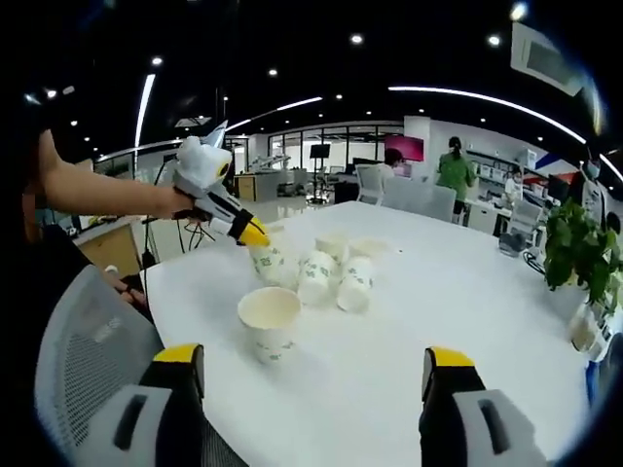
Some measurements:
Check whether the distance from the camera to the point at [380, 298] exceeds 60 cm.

No.

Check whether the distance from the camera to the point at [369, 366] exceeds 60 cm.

No.

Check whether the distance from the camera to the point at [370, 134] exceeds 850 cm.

No.

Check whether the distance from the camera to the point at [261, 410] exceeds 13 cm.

Yes.

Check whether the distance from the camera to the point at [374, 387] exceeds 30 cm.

No.

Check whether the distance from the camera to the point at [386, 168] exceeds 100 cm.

Yes.

